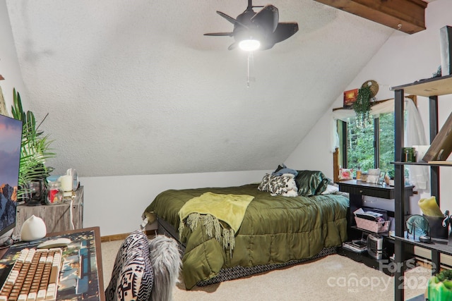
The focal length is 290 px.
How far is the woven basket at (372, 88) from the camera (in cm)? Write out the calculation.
Edges: (362, 83), (376, 94)
Physical size ≈ 23.5 cm
Apparent size = √((376 − 362)² + (94 − 83)²) = 18 px
Distance from the camera = focal length × physical size / apparent size = 290 × 23.5 / 18 = 378.6 cm
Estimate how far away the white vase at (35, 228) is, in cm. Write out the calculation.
Edges: (20, 230), (46, 230)
Physical size ≈ 13.3 cm
Apparent size = 46 − 20 = 26 px
Distance from the camera = focal length × physical size / apparent size = 290 × 13.3 / 26 = 148.3 cm
